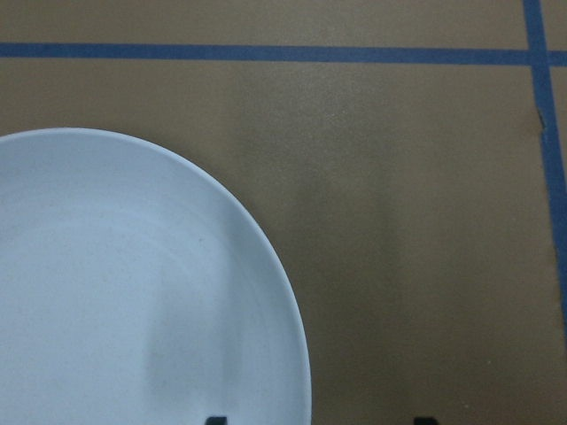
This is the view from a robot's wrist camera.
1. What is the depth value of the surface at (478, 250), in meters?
0.196 m, roughly.
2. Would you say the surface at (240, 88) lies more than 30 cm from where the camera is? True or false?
False
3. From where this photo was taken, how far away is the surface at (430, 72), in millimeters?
Depth: 223 mm.
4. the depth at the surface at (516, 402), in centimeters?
About 17.8 cm.
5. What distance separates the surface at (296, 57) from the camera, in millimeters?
Close to 229 mm.
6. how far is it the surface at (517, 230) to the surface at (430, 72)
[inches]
~3.7 in
